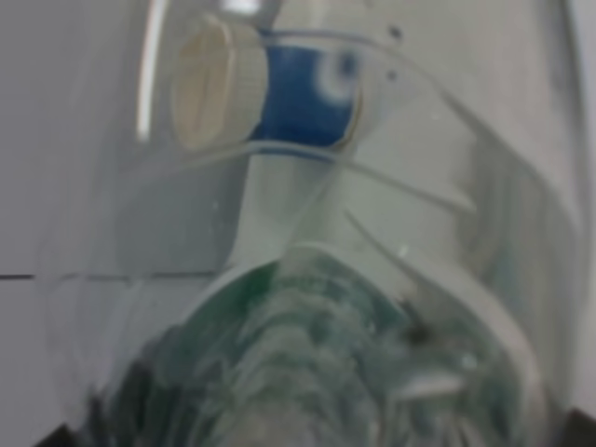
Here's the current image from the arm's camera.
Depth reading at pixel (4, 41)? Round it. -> 35 centimeters
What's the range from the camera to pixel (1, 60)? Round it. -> 35 centimeters
